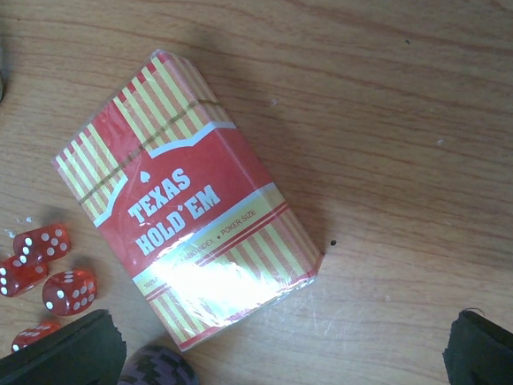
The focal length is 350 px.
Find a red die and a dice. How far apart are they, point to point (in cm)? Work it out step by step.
Red die: at (47, 243), depth ~ 15.3 cm
Dice: at (69, 292), depth ~ 15.2 cm
Offset across the image ~ 2.4 cm
Depth offset = 15.3 - 15.2 = 0.1 cm
Straight-line distance = sqrt(offset across the image**2 + depth offset**2) = sqrt(2.4**2 + 0.1**2) = 2.4 cm
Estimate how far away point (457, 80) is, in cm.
10.9
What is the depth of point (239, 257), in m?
0.118
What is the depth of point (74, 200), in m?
0.158
